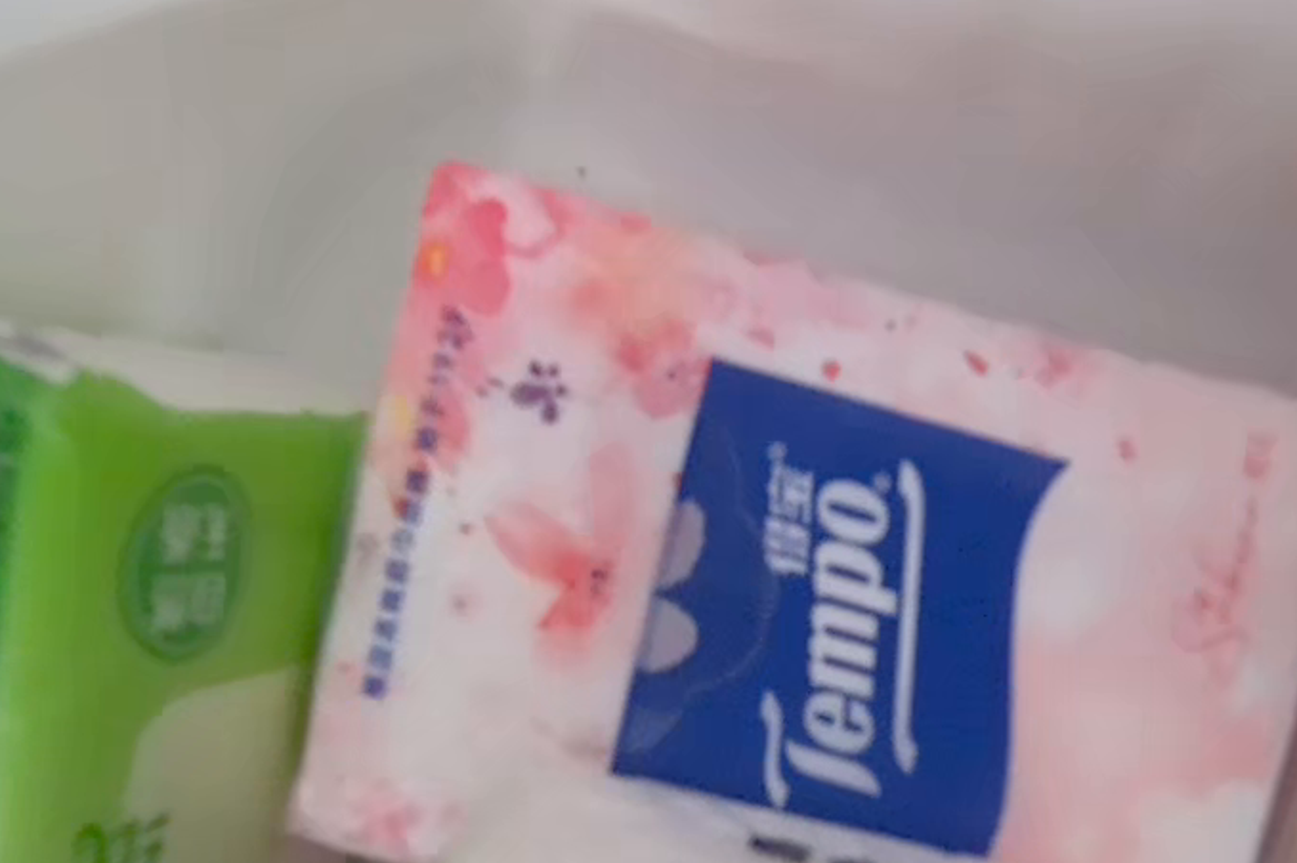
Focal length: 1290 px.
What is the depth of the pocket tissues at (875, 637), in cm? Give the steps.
Real size ≈ 7.2 cm
Edge pixels: (357, 493), (1285, 752)
Size in the image = √((1285 - 357)² + (752 - 493)²) = 963 px
Distance from the camera = focal length · real size / size in the image = 1290 · 7.2 / 963 = 9.6 cm
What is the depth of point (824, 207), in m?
0.119
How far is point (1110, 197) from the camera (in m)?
0.116
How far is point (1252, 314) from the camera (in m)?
0.116
